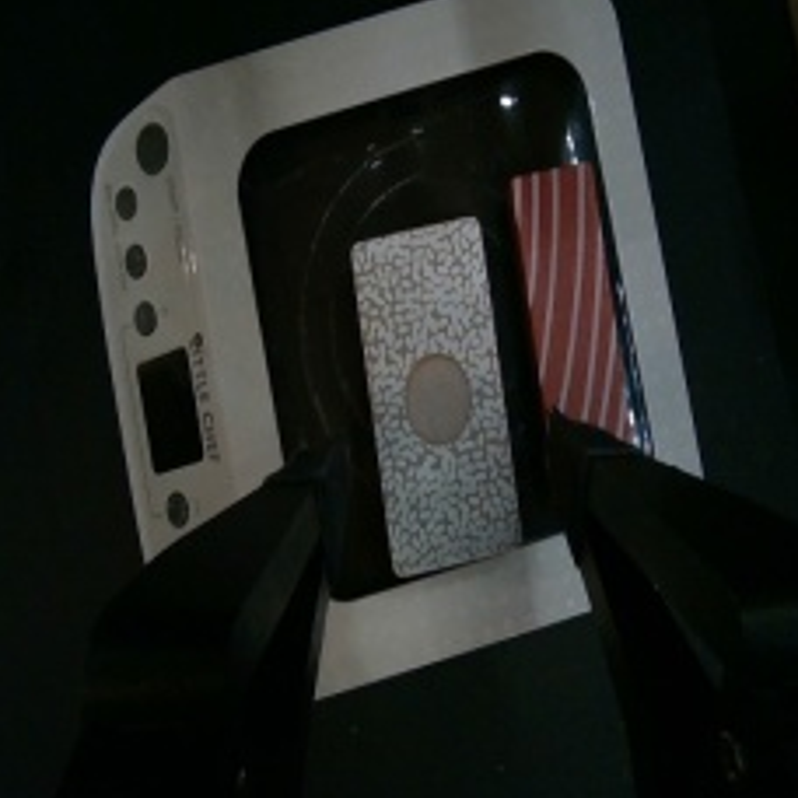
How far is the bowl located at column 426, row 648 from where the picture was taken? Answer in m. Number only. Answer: Bowl not found.
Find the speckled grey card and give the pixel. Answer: column 439, row 393
